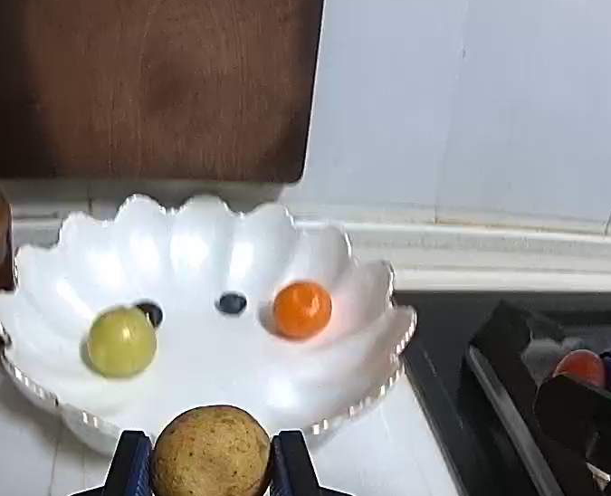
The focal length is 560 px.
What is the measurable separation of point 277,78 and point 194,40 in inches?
2.80

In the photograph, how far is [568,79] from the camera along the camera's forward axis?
51.1cm

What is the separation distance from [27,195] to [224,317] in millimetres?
213

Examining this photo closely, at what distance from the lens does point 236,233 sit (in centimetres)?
48.4

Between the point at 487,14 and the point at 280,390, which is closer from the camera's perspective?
the point at 280,390

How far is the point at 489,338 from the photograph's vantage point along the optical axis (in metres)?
0.411

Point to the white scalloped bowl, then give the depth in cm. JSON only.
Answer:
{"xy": [306, 243], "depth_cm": 47.1}

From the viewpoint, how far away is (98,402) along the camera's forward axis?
0.330 metres

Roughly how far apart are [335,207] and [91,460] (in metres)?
0.324

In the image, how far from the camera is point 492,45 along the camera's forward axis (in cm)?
47.9

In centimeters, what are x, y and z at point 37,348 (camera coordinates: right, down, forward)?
(-17.6, 6.5, 33.2)

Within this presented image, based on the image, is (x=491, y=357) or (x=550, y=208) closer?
(x=491, y=357)

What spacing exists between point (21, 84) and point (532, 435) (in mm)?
453

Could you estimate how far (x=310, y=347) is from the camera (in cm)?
41.5

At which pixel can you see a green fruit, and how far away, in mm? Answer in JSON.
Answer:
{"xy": [121, 344], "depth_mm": 344}

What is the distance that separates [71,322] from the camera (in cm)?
38.4

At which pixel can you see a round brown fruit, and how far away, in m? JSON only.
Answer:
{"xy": [212, 466], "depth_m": 0.102}

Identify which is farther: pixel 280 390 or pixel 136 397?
pixel 280 390

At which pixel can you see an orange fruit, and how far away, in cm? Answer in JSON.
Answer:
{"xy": [301, 308], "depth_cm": 40.8}

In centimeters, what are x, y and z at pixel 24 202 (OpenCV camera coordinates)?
(-25.3, -4.6, 46.1)

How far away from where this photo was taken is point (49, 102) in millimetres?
395
